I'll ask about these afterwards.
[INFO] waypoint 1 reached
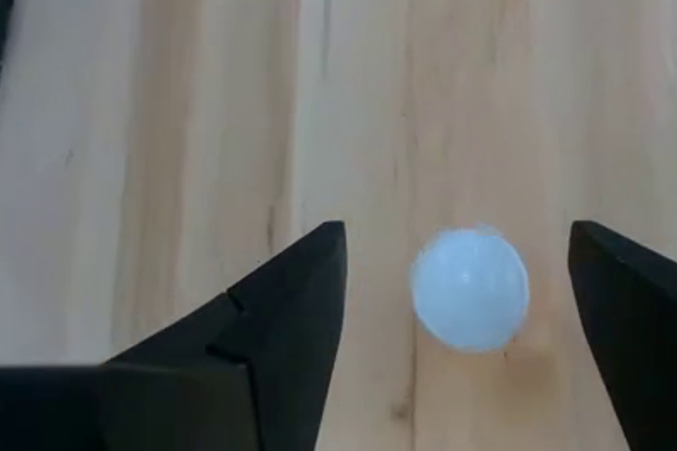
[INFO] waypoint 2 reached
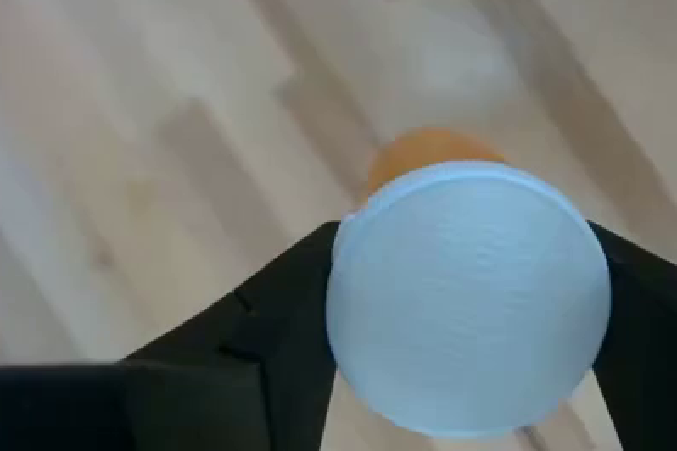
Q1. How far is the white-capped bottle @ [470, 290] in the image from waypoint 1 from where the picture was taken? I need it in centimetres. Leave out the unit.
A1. 12.1

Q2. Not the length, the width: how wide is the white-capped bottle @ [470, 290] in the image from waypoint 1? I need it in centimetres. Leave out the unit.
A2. 2.6

